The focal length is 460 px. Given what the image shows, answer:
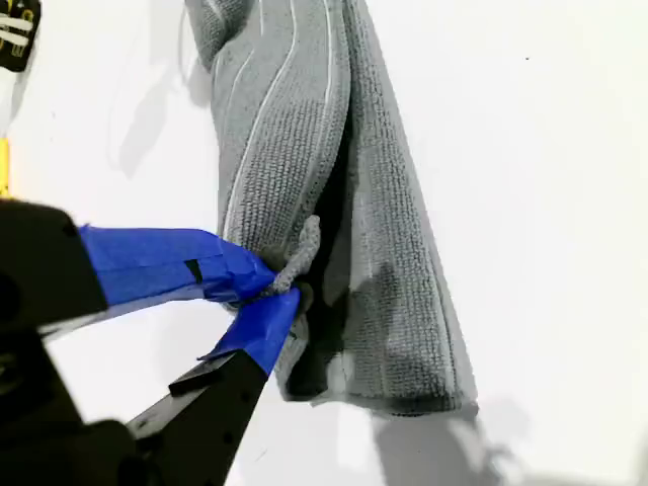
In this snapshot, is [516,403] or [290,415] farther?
[290,415]

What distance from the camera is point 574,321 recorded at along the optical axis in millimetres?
143

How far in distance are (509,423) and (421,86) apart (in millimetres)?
132

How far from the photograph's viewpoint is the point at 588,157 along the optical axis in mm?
143

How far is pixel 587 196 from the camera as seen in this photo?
0.468ft

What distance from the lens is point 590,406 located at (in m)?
0.138

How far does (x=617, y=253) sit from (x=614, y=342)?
0.026 meters

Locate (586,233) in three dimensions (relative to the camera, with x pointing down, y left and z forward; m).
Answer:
(-0.003, -0.080, 0.142)

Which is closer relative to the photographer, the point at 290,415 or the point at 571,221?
the point at 571,221

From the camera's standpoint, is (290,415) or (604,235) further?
(290,415)

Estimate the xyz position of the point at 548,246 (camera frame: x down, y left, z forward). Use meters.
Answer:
(0.001, -0.072, 0.150)

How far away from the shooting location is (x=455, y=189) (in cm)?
17.5

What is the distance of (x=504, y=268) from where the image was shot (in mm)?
160

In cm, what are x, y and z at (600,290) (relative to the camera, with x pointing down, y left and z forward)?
(1.4, -8.2, 13.9)

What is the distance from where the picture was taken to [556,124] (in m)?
0.151

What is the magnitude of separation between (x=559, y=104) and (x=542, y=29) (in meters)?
0.028

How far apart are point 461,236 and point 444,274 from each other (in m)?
0.016

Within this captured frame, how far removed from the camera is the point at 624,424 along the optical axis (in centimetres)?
13.2

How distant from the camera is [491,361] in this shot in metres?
0.159

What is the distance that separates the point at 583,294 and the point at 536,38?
87 millimetres
